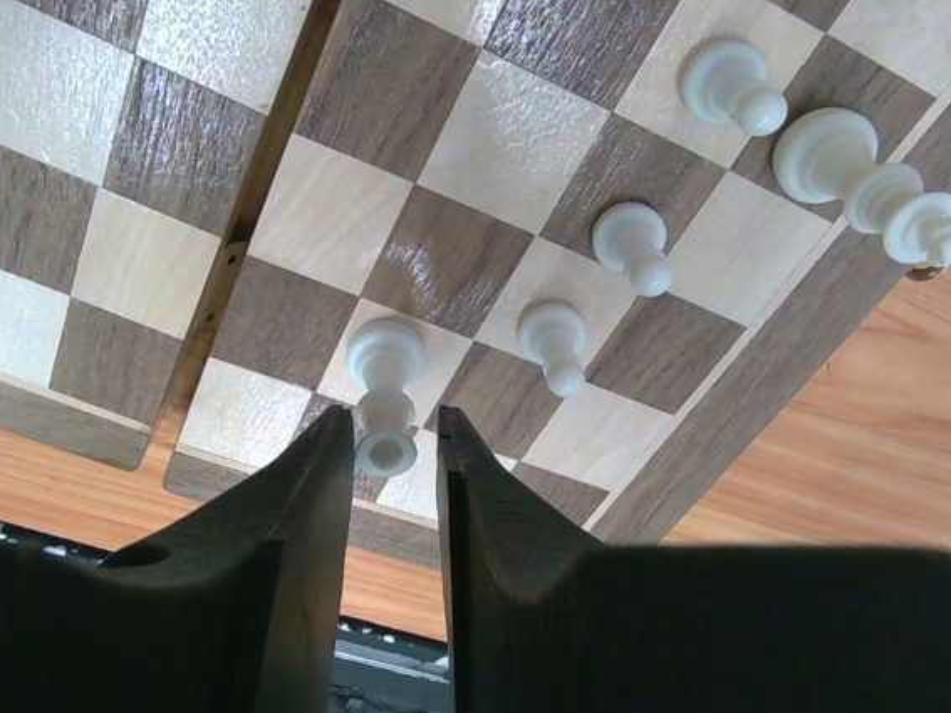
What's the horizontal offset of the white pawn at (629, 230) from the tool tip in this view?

right: 5.0 cm

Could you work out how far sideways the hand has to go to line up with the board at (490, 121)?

right: 2.0 cm

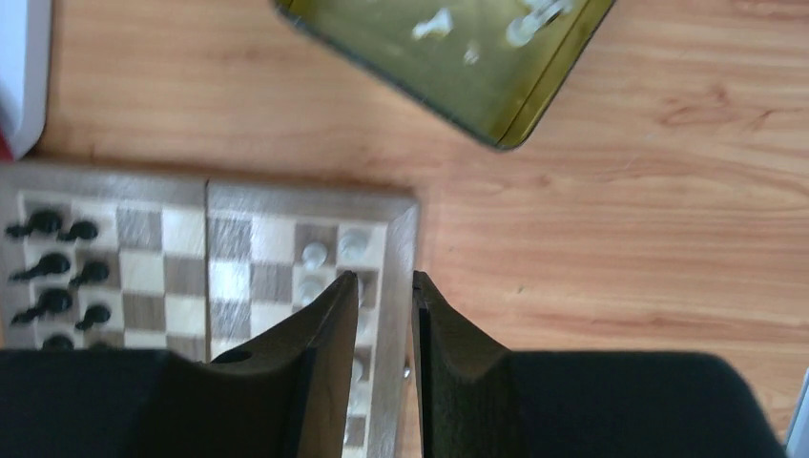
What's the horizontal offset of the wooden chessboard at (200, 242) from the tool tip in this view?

left: 13.1 cm

